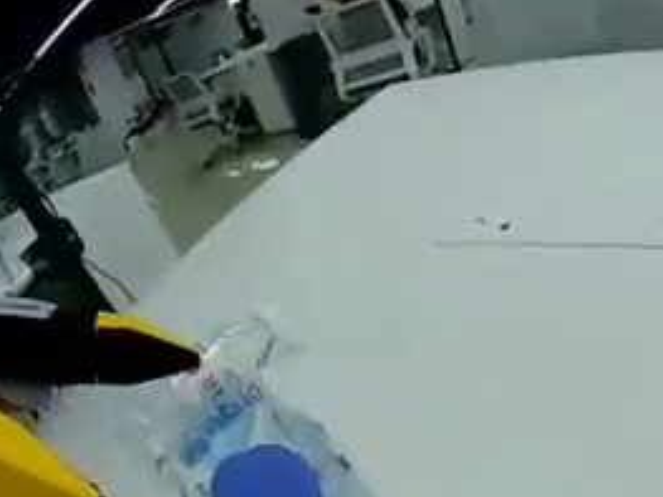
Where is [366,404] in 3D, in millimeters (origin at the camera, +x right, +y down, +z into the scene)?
(23, 112, 373)

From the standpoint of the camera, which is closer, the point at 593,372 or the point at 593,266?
the point at 593,372

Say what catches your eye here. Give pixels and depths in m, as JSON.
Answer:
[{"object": "power strip", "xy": [601, 228], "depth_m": 0.419}, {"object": "packet", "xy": [250, 483], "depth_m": 0.347}]

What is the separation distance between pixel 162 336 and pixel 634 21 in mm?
1069

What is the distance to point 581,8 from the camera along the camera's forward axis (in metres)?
0.94

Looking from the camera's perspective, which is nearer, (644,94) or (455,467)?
(455,467)

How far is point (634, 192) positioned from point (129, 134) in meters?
5.72

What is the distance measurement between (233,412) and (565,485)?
10.19 inches

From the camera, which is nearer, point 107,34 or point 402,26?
point 402,26

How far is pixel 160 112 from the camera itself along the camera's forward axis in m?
5.25

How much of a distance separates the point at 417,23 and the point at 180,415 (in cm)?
315.2

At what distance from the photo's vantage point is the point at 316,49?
11.885ft

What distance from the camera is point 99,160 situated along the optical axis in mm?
3111

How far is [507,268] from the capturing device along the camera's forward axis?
432 mm

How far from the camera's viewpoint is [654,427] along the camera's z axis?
0.806 feet

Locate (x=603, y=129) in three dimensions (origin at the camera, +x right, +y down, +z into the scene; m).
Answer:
(0.323, -0.153, 0.578)

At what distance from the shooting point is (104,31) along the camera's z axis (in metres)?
5.18

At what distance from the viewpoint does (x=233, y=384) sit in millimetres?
418
